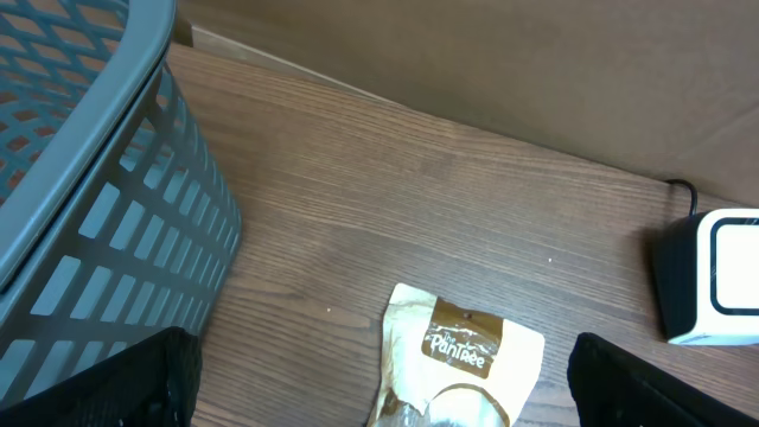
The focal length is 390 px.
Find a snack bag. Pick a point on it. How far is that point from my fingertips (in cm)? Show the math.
Where the fingertips would meet: pixel (376, 350), depth ≈ 9.5 cm
Snack bag: pixel (463, 356), depth ≈ 35.7 cm
Forward = object depth - fingertip depth = 35.7 - 9.5 = 26.2 cm
Right of the fingertips ≈ 7.7 cm
Down from the fingertips ≈ 9.8 cm
Distance = sqrt(forward^2 + right^2 + down^2) = sqrt(26.2^2 + 7.7^2 + 9.8^2) = 29.0 cm
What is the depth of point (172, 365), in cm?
8.6
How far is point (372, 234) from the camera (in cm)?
42.0
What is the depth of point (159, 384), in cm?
8.2
